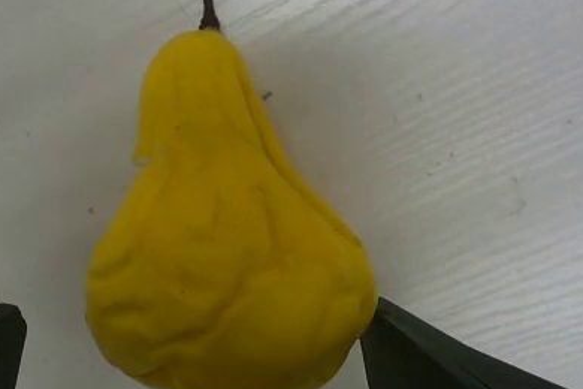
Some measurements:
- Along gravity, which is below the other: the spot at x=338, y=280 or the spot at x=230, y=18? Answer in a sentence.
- The spot at x=230, y=18 is lower.
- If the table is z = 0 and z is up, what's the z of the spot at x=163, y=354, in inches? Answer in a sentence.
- It's 2.1 inches up.
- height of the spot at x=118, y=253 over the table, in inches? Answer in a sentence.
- It's 1.8 inches up.
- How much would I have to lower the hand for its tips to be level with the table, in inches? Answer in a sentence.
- The drop is 1.0 inches.
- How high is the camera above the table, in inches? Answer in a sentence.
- It's 6.3 inches up.
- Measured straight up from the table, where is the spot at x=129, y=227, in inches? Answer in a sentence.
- It's 1.6 inches up.
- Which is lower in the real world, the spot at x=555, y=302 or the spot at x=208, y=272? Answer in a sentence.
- The spot at x=555, y=302 is lower.
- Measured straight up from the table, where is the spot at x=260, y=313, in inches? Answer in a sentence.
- It's 2.1 inches up.
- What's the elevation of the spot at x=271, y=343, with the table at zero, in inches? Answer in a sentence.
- It's 2.1 inches up.
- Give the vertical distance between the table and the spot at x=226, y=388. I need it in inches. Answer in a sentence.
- It's 2.1 inches up.
